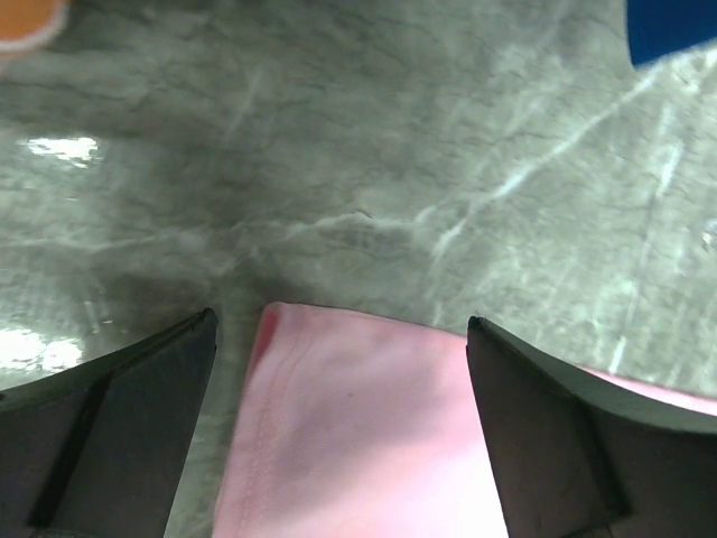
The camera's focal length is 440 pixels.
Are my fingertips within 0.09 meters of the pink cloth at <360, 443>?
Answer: yep
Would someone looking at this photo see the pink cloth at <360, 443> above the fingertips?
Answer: nope
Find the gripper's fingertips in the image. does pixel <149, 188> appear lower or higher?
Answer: higher
